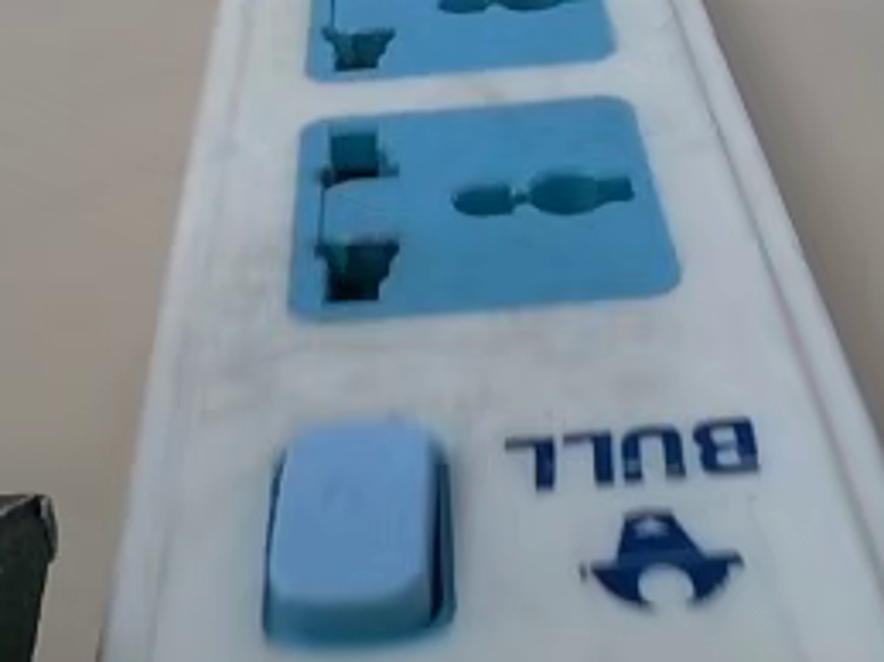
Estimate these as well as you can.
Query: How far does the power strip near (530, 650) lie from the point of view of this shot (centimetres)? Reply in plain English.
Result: The camera sees the power strip near (530, 650) at a depth of 8.3 cm.
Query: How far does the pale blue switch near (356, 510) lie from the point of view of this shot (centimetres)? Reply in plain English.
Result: The camera sees the pale blue switch near (356, 510) at a depth of 8.8 cm.
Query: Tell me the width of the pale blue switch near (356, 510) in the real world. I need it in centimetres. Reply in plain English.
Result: Width-wise, the pale blue switch near (356, 510) comes in at 1.1 cm.
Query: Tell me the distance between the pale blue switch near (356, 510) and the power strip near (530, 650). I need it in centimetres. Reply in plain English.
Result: The pale blue switch near (356, 510) and the power strip near (530, 650) are 1.5 cm apart.
